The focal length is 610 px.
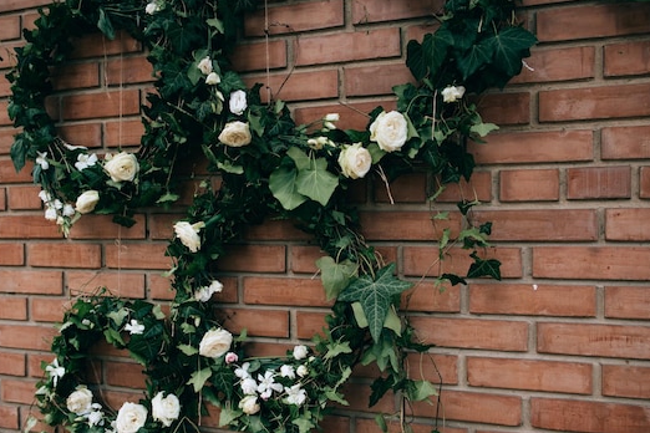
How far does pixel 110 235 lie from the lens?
183cm

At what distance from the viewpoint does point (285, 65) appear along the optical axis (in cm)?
167

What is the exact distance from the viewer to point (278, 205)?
158cm

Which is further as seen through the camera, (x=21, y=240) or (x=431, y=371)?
(x=21, y=240)

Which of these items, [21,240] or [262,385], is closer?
[262,385]

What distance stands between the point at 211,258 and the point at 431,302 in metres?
0.60

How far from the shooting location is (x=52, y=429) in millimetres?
1896

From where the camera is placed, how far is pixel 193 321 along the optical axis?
1.65 meters

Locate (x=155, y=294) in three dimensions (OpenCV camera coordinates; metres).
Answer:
(-0.50, 0.23, 1.78)

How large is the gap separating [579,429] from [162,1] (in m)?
1.54

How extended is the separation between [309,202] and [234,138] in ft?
0.81

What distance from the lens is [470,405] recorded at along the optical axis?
153cm

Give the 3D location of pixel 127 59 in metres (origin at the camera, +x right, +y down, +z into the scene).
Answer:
(-0.59, -0.47, 1.81)

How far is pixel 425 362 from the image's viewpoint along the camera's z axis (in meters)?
1.57

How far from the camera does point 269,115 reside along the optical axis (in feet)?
5.22

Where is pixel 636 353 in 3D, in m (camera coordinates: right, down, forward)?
(0.72, 0.32, 1.41)

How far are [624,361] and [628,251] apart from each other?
26 centimetres

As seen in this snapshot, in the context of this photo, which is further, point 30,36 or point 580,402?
point 30,36

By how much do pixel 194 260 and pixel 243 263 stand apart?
144mm

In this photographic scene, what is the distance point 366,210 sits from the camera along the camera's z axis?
1609 mm

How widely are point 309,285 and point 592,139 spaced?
0.79 metres
